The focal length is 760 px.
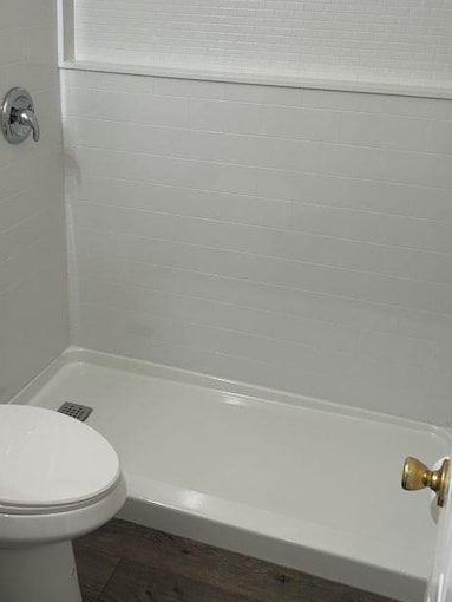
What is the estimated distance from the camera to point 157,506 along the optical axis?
224 cm

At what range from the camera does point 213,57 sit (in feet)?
8.19

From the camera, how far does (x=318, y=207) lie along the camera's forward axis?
2547 mm

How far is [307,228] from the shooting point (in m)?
2.58

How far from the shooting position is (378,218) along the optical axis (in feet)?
8.19

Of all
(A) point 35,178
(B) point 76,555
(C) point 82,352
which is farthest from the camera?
(C) point 82,352

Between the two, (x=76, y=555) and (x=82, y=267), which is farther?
(x=82, y=267)

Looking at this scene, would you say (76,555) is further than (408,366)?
No

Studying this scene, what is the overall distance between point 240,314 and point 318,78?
88 cm

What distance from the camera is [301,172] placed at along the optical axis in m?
2.52

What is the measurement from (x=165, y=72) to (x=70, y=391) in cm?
121

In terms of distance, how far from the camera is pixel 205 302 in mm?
2810

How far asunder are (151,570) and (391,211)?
1296 millimetres

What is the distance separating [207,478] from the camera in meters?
2.47

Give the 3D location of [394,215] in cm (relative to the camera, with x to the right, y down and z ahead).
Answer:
(54, -28, 248)

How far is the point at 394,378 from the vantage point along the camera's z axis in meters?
2.70

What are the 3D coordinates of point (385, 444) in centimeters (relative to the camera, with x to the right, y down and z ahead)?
(53, 48, 267)

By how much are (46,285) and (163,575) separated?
1.13 metres

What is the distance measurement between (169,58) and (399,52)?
0.76 metres

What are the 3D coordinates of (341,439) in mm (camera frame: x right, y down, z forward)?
(390, 466, 2690)

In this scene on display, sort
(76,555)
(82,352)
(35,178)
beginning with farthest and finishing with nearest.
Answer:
1. (82,352)
2. (35,178)
3. (76,555)

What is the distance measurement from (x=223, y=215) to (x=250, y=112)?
1.23 ft
